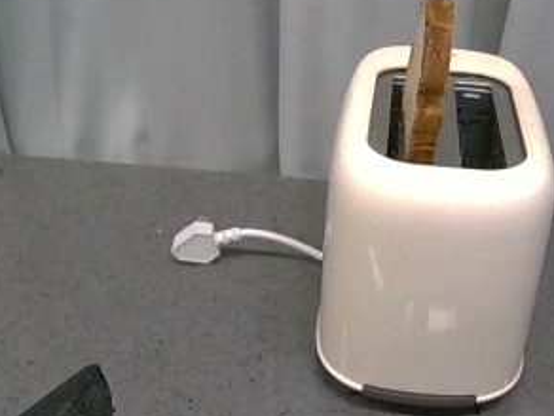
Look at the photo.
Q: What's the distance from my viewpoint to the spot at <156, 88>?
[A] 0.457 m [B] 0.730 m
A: B
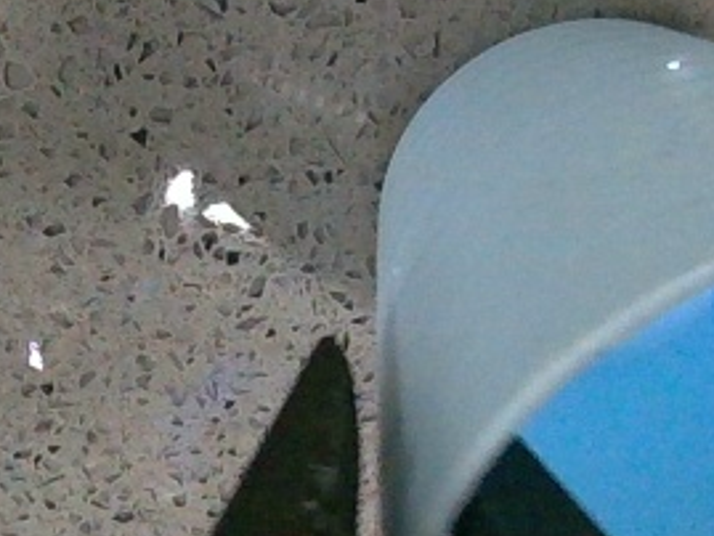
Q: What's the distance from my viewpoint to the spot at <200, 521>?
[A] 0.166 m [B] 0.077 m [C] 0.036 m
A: A
